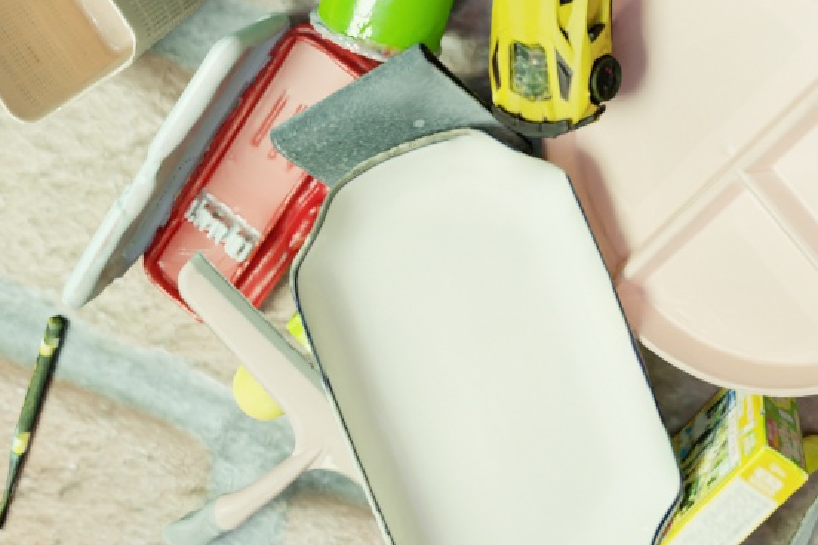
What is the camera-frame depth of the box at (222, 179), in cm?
75.4
